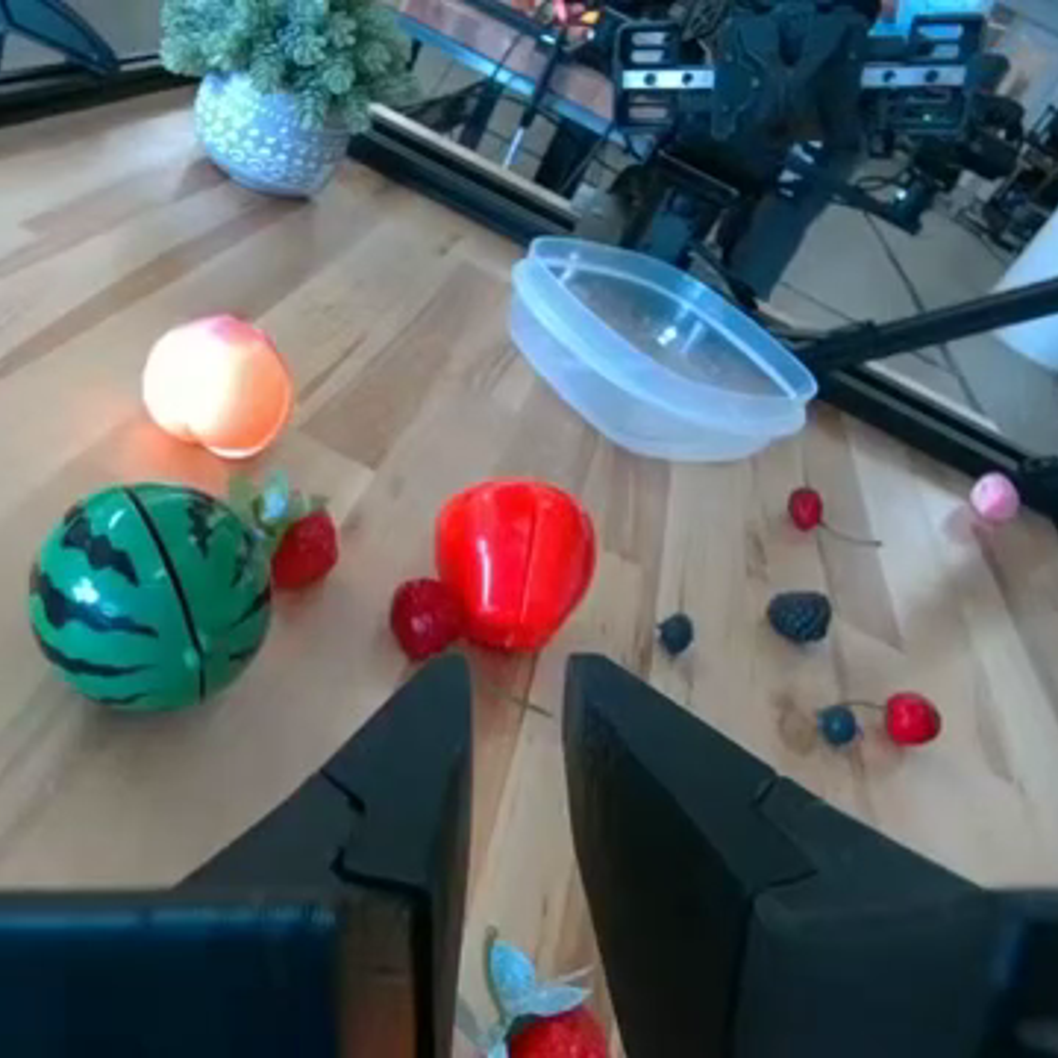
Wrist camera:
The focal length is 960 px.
- The glowing peach-coloured ball at (216, 380) doesn't move. Which direction in the frame, up or down, does the striped green ball at (151, 577) have to travel to reach it?
= up
- Locate the strawberry at (424, 612) first; is the striped green ball at (151, 577) on its left or right side in the image?
= left
- Is the striped green ball at (151, 577) narrow enough to fit between fingers with a 0.1 m opening? Reply YES or NO.
= YES.
- With fingers that open to 0.1 m, is the glowing peach-coloured ball at (216, 380) too wide for the gripper to close around it? Reply YES or NO.
= NO.
